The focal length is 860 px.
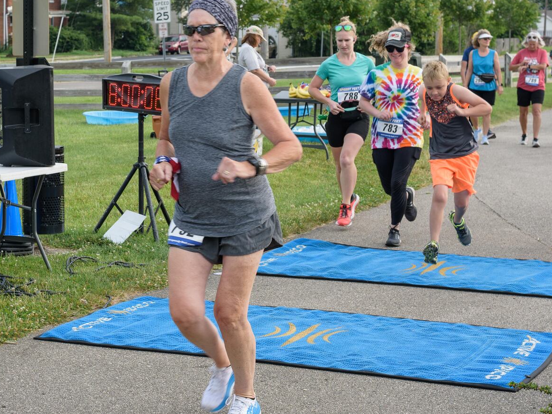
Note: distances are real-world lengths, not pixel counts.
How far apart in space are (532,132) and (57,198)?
12.8 m

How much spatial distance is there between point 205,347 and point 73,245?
4.55 m

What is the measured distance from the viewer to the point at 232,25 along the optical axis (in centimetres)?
396

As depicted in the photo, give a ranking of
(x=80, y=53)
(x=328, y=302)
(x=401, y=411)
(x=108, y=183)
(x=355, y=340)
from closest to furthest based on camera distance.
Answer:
(x=401, y=411)
(x=355, y=340)
(x=328, y=302)
(x=108, y=183)
(x=80, y=53)

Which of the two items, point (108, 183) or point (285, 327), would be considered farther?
point (108, 183)

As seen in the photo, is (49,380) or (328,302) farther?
(328,302)

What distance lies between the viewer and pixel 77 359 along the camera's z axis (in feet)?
17.1

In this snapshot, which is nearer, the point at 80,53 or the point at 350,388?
the point at 350,388

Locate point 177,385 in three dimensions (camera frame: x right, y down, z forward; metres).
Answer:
(-0.54, 0.98, 4.75)

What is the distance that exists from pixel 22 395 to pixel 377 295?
9.87 feet

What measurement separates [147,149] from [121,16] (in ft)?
176

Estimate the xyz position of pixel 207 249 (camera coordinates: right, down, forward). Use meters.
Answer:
(-0.31, 0.19, 3.95)

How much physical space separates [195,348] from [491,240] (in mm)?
4406

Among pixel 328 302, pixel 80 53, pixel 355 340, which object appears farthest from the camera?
pixel 80 53

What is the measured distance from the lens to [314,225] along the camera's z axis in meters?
9.59

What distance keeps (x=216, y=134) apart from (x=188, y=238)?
493 millimetres

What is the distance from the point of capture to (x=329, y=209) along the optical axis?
1016 centimetres

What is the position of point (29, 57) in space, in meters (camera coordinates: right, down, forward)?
(-2.27, -1.37, 8.00)

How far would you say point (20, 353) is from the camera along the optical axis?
534 centimetres

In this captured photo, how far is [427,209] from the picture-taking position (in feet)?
34.2

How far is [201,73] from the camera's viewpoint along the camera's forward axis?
155 inches

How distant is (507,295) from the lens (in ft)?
21.8

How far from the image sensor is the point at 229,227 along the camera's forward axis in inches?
154
